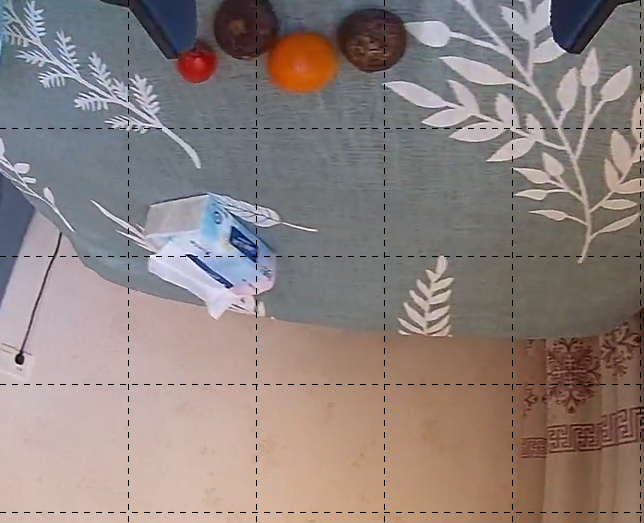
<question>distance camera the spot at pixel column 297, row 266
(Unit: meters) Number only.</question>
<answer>0.541</answer>
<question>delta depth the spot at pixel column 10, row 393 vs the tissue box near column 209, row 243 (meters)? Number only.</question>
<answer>0.854</answer>
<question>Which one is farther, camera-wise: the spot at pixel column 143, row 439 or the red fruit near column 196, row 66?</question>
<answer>spot at pixel column 143, row 439</answer>
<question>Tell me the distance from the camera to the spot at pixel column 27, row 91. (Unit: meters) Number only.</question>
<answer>0.359</answer>
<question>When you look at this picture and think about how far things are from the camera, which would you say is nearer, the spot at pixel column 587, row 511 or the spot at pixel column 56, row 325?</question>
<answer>spot at pixel column 587, row 511</answer>
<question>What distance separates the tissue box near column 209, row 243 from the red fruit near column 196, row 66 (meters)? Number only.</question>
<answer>0.198</answer>
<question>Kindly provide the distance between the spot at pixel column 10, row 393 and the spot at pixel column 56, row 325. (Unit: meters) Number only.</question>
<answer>0.304</answer>
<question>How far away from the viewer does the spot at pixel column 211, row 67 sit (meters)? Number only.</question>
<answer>0.286</answer>
